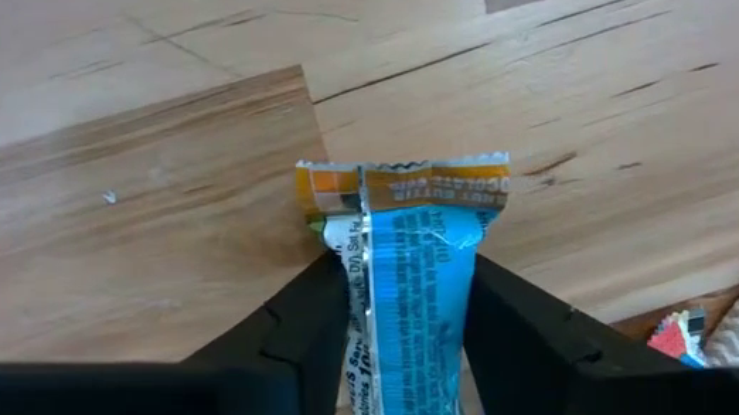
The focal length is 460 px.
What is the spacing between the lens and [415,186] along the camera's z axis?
0.281 feet

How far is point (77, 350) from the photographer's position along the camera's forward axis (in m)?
0.105

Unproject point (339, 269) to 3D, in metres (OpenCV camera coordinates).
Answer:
(-0.006, 0.012, 0.091)

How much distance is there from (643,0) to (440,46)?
4.7 cm

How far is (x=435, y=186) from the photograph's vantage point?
86 mm

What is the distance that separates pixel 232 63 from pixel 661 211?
4.47 inches

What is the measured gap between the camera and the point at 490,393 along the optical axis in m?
0.085

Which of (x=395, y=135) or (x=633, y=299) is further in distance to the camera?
(x=633, y=299)

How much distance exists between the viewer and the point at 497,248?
11.7 cm

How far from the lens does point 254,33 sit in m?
0.087

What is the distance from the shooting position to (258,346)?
0.203 ft

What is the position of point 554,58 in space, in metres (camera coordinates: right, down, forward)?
(0.041, -0.033, 0.101)

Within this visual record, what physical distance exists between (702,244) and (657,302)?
20 mm

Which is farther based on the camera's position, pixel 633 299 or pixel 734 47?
pixel 633 299

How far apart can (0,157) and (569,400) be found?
107 millimetres

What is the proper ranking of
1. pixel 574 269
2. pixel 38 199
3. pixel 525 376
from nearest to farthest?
pixel 525 376 → pixel 38 199 → pixel 574 269

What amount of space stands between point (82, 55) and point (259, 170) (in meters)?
0.039

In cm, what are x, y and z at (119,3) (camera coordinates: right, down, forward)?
(-4.5, -3.7, 8.1)

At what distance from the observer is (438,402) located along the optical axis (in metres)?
0.097

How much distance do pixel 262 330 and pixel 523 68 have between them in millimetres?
77

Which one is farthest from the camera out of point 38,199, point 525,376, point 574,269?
point 574,269

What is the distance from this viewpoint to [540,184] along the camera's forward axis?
11.2 centimetres

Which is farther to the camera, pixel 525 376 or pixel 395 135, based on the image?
pixel 395 135
